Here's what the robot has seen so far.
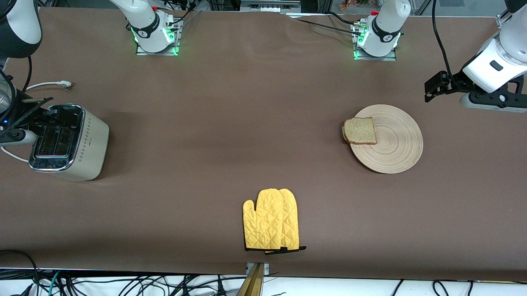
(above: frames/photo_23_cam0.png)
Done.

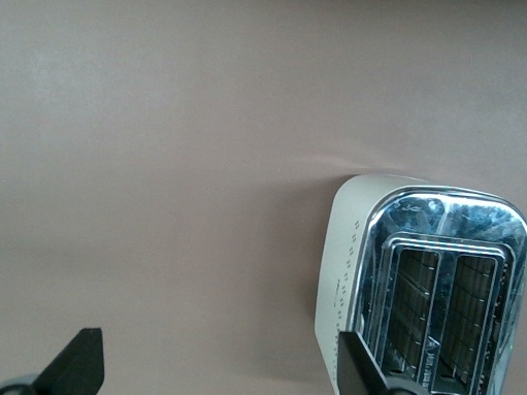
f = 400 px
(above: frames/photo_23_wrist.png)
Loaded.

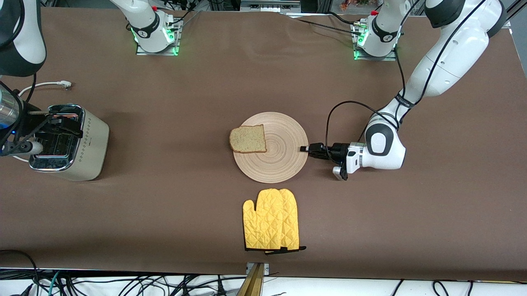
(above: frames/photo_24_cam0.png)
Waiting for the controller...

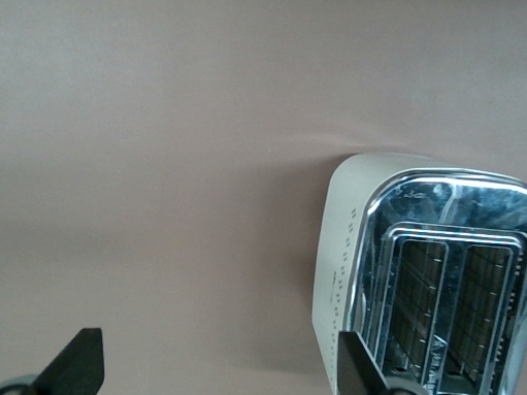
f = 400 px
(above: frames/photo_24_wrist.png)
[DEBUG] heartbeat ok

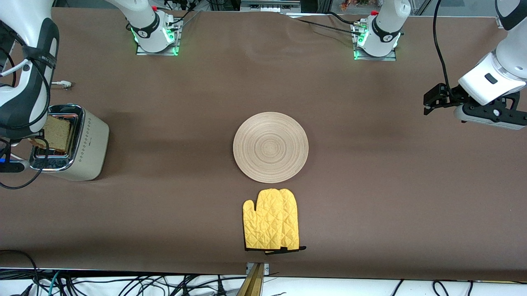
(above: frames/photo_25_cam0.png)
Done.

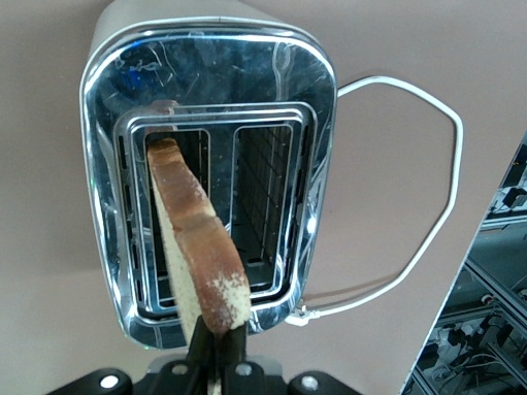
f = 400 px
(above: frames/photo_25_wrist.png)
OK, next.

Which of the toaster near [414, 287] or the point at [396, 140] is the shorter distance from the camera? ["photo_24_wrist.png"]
the toaster near [414, 287]
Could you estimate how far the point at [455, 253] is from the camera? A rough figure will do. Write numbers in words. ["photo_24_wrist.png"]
three hundred eighteen millimetres
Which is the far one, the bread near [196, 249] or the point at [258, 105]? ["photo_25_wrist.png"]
the point at [258, 105]
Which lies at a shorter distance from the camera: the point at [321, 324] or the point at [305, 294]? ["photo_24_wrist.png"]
the point at [321, 324]
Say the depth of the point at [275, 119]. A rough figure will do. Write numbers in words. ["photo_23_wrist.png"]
five hundred sixteen millimetres
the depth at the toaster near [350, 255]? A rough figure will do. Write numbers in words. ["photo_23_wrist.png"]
three hundred ninety-two millimetres
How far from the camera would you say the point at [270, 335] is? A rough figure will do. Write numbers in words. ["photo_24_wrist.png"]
five hundred twenty-six millimetres
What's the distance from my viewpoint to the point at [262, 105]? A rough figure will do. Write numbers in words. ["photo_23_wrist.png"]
five hundred thirteen millimetres
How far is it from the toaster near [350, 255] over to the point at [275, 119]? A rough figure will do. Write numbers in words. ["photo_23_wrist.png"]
two hundred twelve millimetres
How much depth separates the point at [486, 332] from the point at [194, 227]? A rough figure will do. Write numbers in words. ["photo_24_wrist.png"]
one hundred forty-eight millimetres
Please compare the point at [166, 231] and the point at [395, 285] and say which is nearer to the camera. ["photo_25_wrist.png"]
the point at [166, 231]
